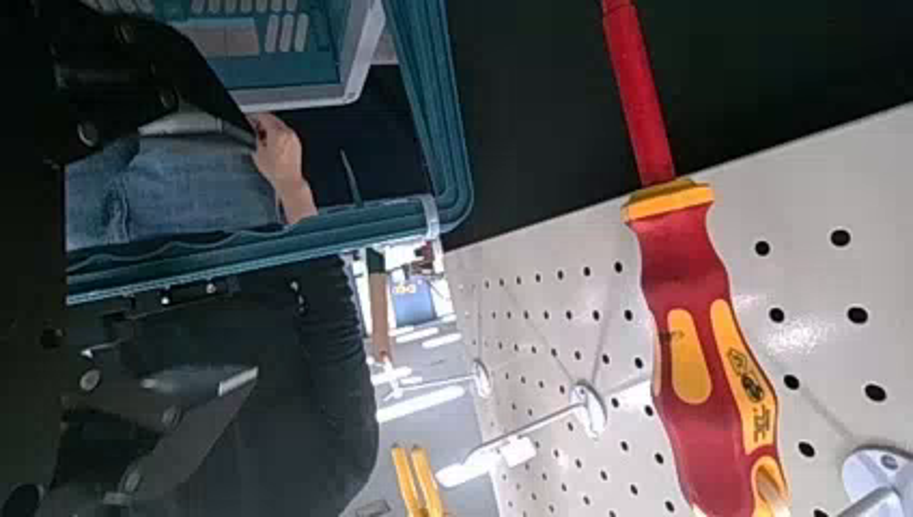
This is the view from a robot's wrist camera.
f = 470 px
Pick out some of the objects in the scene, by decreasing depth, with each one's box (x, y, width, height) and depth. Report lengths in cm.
white pegboard: [446, 106, 467, 411]; 17.8 cm
red yellow screwdriver: [603, 0, 187, 517]; 12.4 cm

